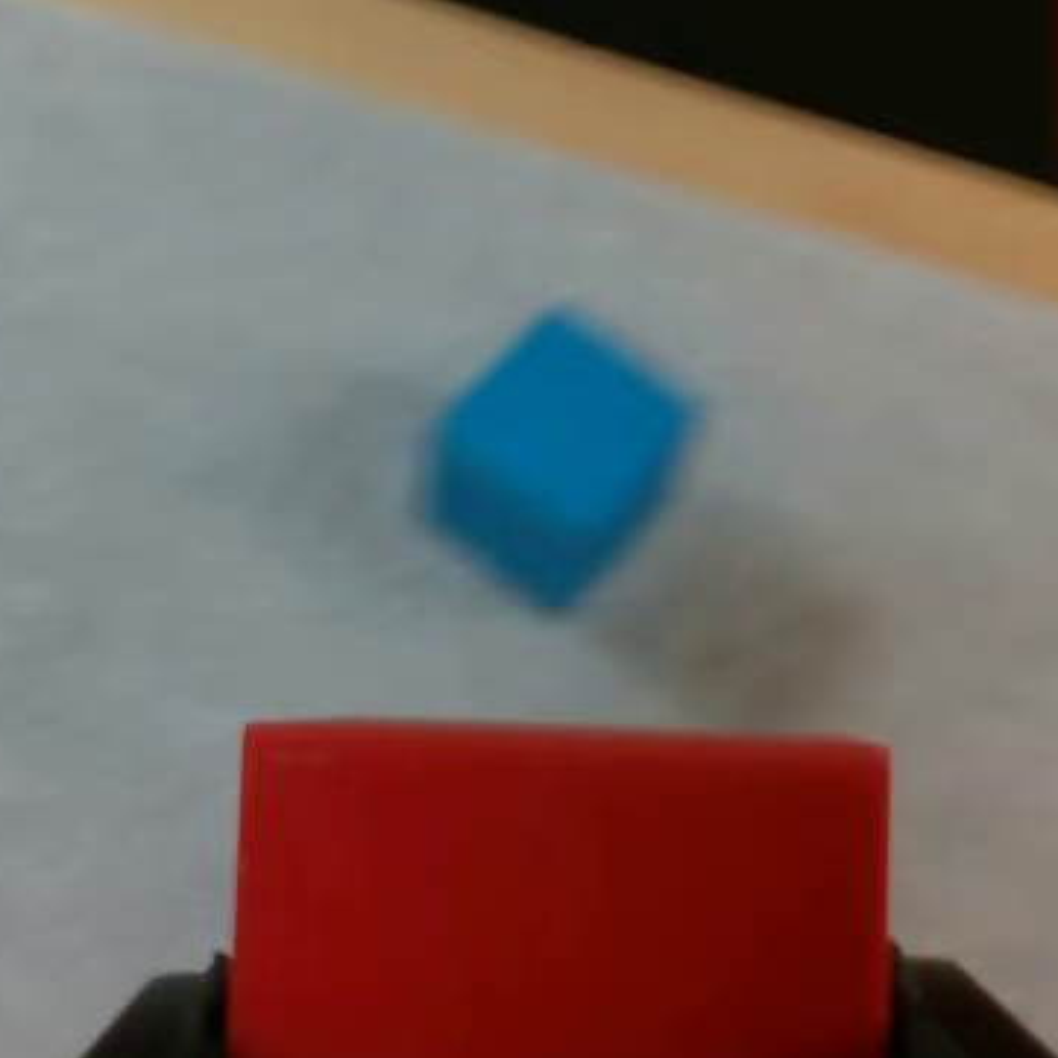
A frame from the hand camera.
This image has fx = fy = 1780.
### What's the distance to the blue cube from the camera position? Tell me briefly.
It's roughly 13.9 inches from the lens.

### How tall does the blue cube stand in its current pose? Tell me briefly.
It's 1.6 inches tall.

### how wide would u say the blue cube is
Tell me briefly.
About 1.8 inches across.

